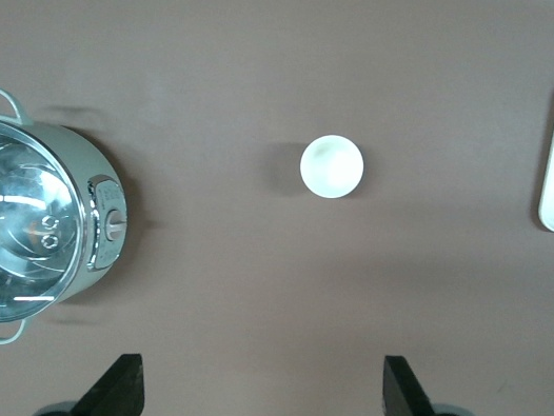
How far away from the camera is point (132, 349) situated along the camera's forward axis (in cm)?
63.2

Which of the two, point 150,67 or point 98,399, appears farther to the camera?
point 150,67

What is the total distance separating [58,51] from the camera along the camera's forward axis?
587mm

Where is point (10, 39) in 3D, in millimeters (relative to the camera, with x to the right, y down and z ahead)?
(-374, -236, 588)

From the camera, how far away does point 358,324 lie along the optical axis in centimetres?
61.2

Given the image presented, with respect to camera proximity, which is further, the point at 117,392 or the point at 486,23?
the point at 486,23

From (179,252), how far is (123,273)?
0.303ft

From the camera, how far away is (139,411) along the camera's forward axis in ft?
0.490

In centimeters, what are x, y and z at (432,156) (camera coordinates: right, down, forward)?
(22.3, -7.4, 58.1)

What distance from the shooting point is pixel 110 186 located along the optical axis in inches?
20.93

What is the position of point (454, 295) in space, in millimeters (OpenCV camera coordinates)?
(268, 132, 601)

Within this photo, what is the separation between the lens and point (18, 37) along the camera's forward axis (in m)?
0.588

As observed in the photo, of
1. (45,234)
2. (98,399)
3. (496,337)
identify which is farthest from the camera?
(496,337)

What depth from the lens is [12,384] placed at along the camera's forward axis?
647 mm

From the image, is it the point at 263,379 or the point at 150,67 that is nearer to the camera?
the point at 150,67

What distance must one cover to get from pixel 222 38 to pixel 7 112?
32.6cm

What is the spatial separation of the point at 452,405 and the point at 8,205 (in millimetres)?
712

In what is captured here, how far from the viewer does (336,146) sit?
1.829 feet

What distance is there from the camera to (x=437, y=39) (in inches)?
22.21

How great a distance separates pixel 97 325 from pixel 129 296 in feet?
0.234

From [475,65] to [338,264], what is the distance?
34.0cm

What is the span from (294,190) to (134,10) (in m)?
0.334

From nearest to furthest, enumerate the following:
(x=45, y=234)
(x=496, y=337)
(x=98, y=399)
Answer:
(x=98, y=399), (x=45, y=234), (x=496, y=337)
